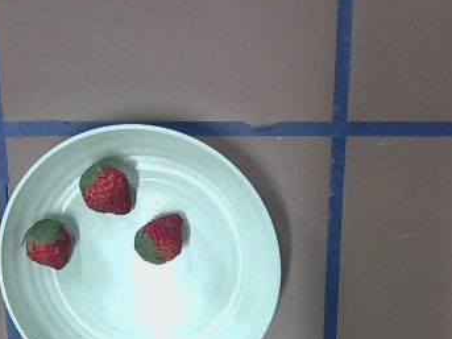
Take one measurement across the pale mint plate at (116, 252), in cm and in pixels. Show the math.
Physical span ≈ 19.8 cm
Edge pixels: (5, 208), (273, 315)
Span in pixels = √((273 − 5)² + (315 − 208)²) = 289 px
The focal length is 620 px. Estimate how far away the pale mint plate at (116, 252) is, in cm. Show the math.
Depth = focal length × physical span ÷ span in pixels = 620 × 19.8 ÷ 289 = 42.5 cm
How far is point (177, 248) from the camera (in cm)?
42.3
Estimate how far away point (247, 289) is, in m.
0.441
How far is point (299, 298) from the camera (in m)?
0.452
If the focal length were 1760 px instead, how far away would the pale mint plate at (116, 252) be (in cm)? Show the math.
Depth = focal length × physical span ÷ span in pixels = 1760 × 19.8 ÷ 289 = 120.6 cm
